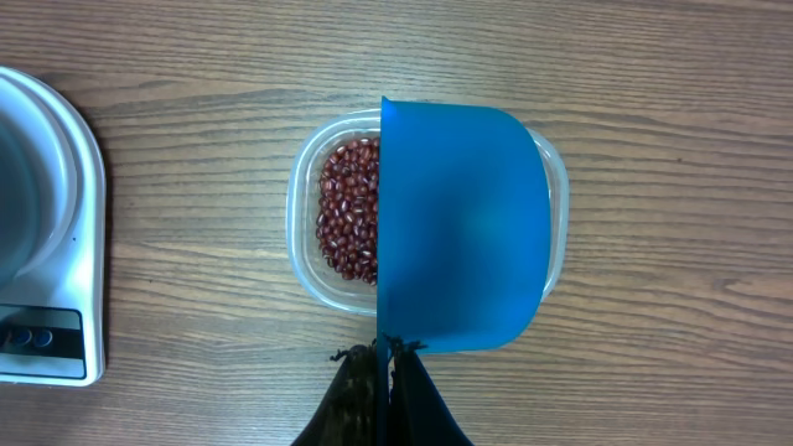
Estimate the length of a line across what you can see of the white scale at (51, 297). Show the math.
Physical span ≈ 20.9 cm
Opposite edges: (53, 91), (53, 384)
Span in pixels = 384 - 91 = 293 px
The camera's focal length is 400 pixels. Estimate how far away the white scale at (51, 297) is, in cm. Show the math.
Distance = focal length × physical span / span in pixels = 400 × 20.9 / 293 = 28.5 cm
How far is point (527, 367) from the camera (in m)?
0.314
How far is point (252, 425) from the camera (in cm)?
31.3
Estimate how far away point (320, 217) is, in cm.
25.4
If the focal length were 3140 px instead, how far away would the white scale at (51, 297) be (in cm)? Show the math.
Distance = focal length × physical span / span in pixels = 3140 × 20.9 / 293 = 224.0 cm
